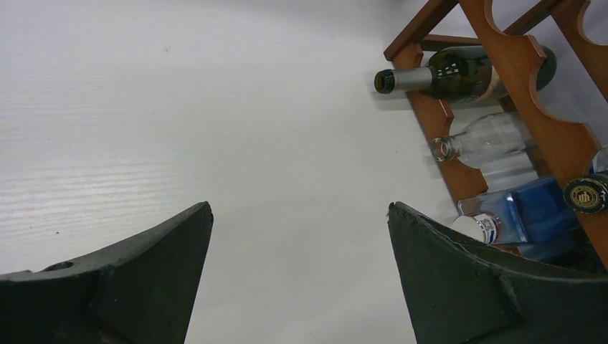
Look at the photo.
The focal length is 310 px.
Tell me where the labelled bottle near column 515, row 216 is, measured from the fingertips: x, y, z in metres, camera axes x right, y down, z forward.
Answer:
(0.201, 0.024, 0.138)
